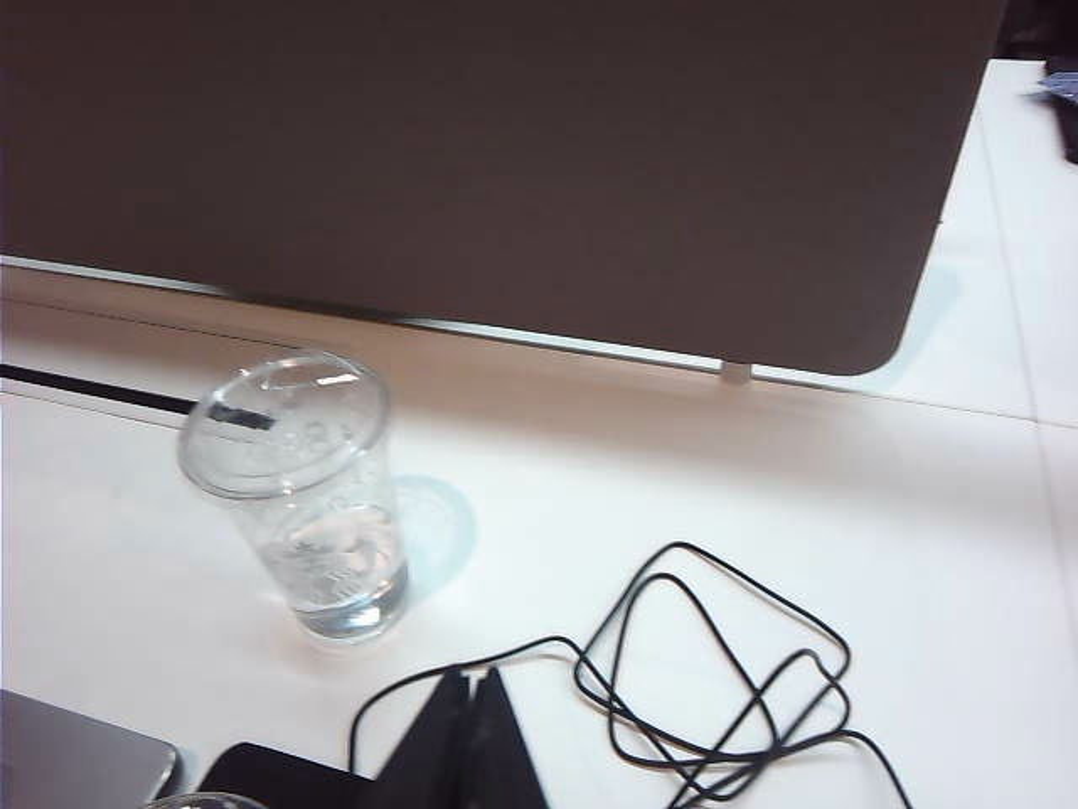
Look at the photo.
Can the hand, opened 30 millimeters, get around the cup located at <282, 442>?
nope
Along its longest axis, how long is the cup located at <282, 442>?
148 millimeters
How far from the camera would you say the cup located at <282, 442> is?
343 millimeters
